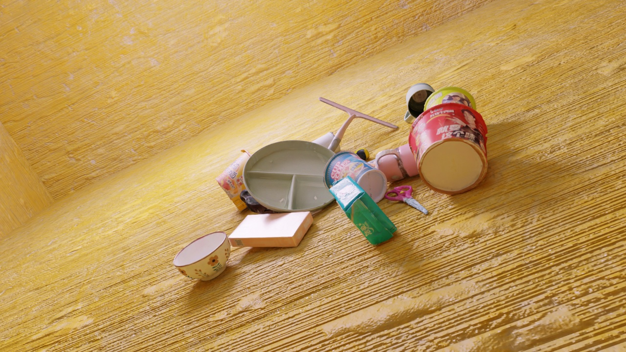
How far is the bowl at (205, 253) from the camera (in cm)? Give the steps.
Edges: (174, 257), (229, 257)
Actual span parallel to the image plane ≈ 10.7 cm
Span in the image = 229 − 174 = 55 px
Focal length ≈ 450 px
Distance from the camera = focal length × actual span / span in the image = 450 × 10.7 / 55 = 87.5 cm
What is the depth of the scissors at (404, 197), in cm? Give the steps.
Edges: (385, 194), (428, 212)
Actual span parallel to the image plane ≈ 8.2 cm
Span in the image = √((428 − 385)² + (212 − 194)²) = 47 px
Distance from the camera = focal length × actual span / span in the image = 450 × 8.2 / 47 = 78.5 cm
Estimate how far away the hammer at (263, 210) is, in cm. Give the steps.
Edges: (241, 200), (368, 155)
Actual span parallel to the image plane ≈ 31.8 cm
Span in the image = √((368 − 241)² + (200 − 155)²) = 135 px
Distance from the camera = focal length × actual span / span in the image = 450 × 31.8 / 135 = 106.0 cm
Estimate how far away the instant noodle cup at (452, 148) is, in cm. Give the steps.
Edges: (448, 103), (448, 194)
Actual span parallel to the image plane ≈ 15.7 cm
Span in the image = 194 − 103 = 91 px
Distance from the camera = focal length × actual span / span in the image = 450 × 15.7 / 91 = 77.6 cm
